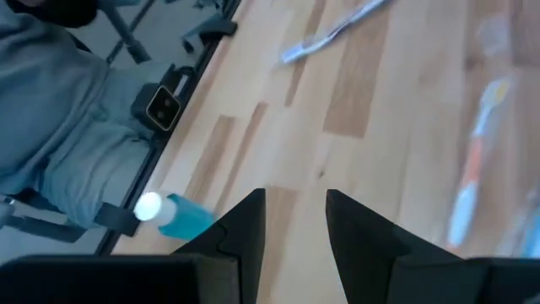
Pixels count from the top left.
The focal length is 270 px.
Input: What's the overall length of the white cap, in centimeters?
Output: About 3.0 centimeters, I think.
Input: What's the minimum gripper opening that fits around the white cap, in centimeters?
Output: About 2.1 centimeters.
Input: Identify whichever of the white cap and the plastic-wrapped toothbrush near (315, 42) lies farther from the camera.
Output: The plastic-wrapped toothbrush is farther.
